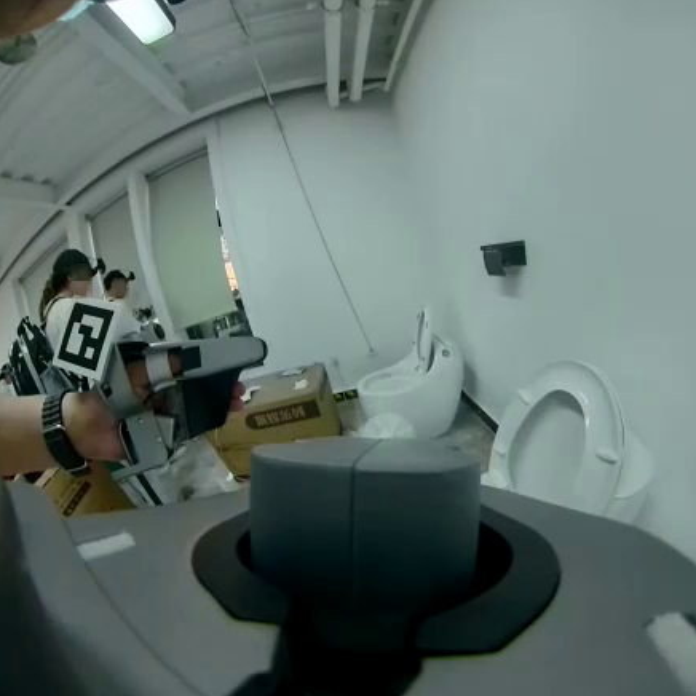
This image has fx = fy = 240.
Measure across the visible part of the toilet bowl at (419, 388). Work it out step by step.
Actual span ≈ 52.0 cm
Opposite edges: (398, 362), (456, 412)
Span in the image = √((456 - 398)² + (412 - 362)²) = 77 px
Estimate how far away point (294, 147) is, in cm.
153.5
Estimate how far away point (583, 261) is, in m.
0.578
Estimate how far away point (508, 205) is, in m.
0.812
